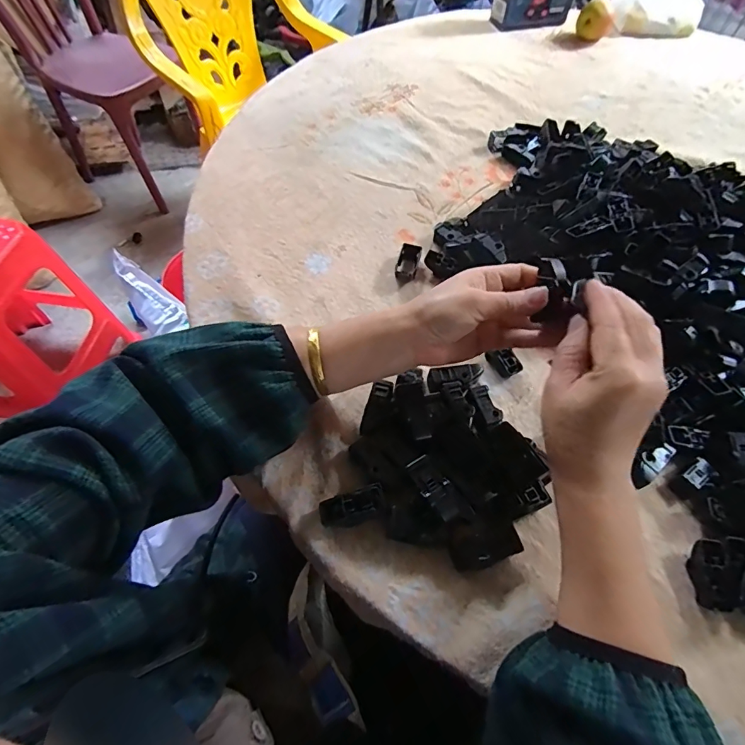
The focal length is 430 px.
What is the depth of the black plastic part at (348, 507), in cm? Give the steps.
Edges: (320, 519), (383, 498)
True span: about 5.0 cm
Apparent span = sqrt((383 - 320)^2 + (519 - 498)^2) = 66 px
Distance = focal length * true span / apparent span = 430 * 5.0 / 66 = 32.6 cm
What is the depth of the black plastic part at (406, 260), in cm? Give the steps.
Edges: (413, 244), (401, 283)
True span: about 4.3 cm
Apparent span = sqrt((413 - 401)^2 + (283 - 244)^2) = 41 px
Distance = focal length * true span / apparent span = 430 * 4.3 / 41 = 45.1 cm
